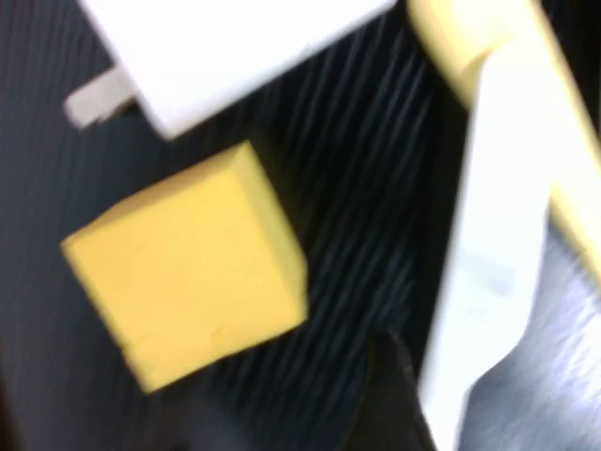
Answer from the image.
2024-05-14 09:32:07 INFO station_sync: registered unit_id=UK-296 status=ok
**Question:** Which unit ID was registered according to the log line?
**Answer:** The registered unit ID was UK-296.

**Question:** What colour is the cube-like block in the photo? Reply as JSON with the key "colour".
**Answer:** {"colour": "yellow"}

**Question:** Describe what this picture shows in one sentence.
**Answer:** A blurry close-up shows a yellow block, a white block with a small prong, and a long white utensil-like object lying across another yellow item, with a dark ridged surface beneath.

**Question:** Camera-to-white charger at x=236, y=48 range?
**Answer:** 11.4cm

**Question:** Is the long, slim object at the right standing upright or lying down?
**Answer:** Lying down

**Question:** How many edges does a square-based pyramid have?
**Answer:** A square-based pyramid has eight edges.

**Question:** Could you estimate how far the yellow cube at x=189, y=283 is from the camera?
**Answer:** 11.8cm

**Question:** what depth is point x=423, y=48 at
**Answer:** 13.6cm

